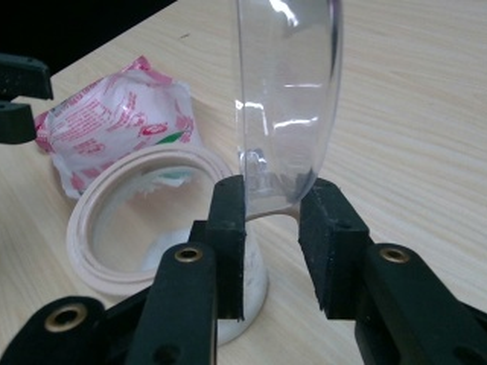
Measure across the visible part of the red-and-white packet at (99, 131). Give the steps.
True span ≈ 12.8 cm
Endpoints: (50, 153), (189, 91)
Span in the image = sqrt((189 - 50)^2 + (153 - 91)^2) = 152 px
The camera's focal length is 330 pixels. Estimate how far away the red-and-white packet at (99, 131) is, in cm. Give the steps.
Distance from the camera = focal length * true span / span in the image = 330 * 12.8 / 152 = 27.8 cm
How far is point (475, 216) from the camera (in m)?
0.209
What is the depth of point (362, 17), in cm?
38.5
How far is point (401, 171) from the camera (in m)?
0.242
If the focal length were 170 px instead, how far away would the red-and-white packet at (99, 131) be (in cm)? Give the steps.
Distance from the camera = focal length * true span / span in the image = 170 * 12.8 / 152 = 14.3 cm
